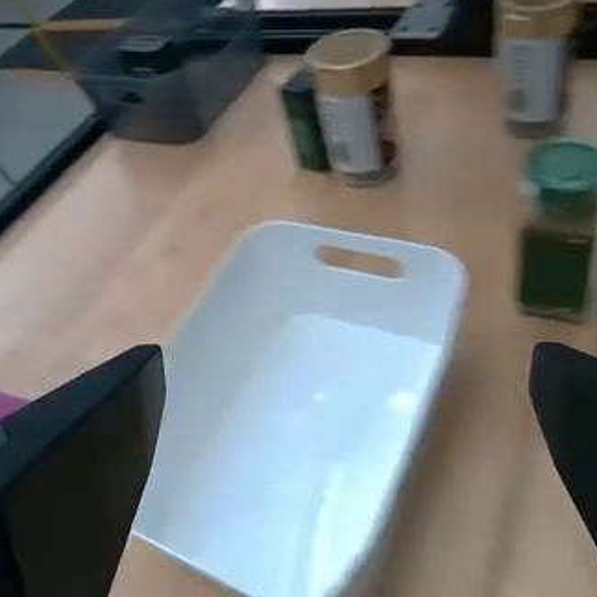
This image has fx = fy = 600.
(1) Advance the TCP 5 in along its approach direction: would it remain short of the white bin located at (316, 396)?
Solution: yep
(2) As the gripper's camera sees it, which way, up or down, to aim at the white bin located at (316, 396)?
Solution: down
